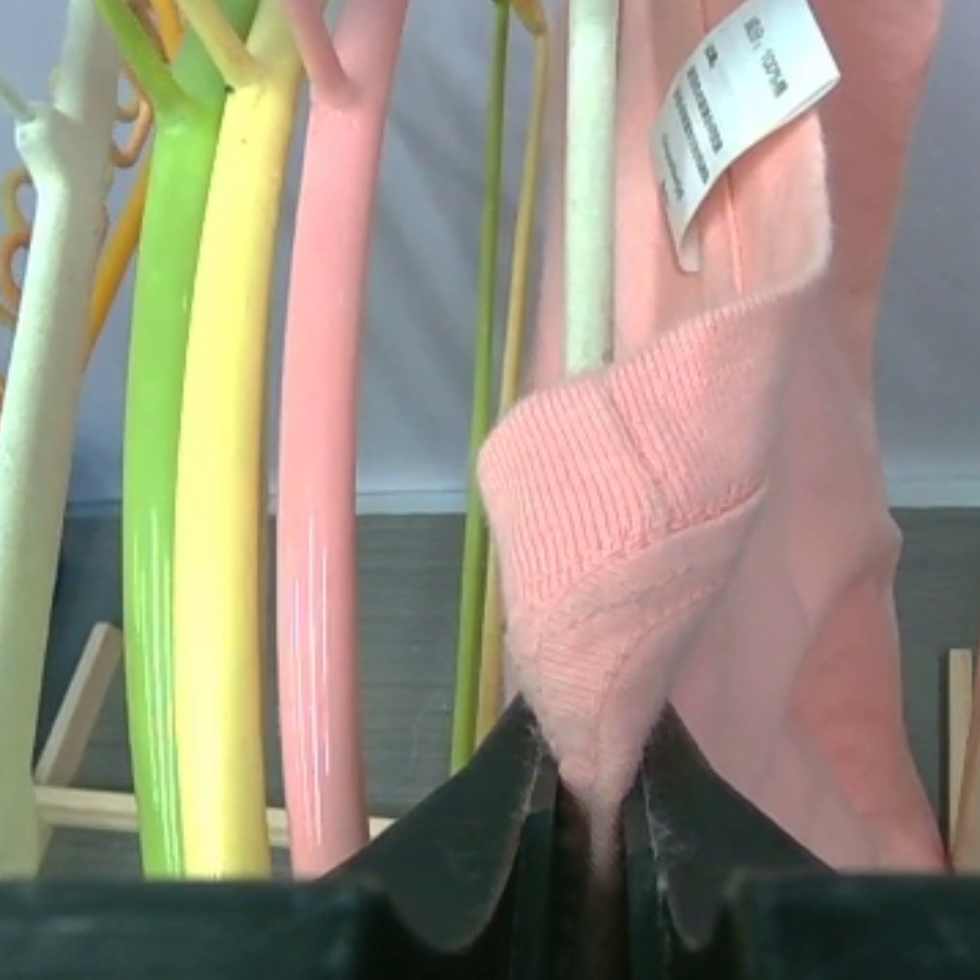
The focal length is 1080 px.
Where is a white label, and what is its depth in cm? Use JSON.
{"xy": [759, 69], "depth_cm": 14.3}
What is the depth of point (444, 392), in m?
0.69
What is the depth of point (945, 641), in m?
0.64
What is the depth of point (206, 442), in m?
0.14
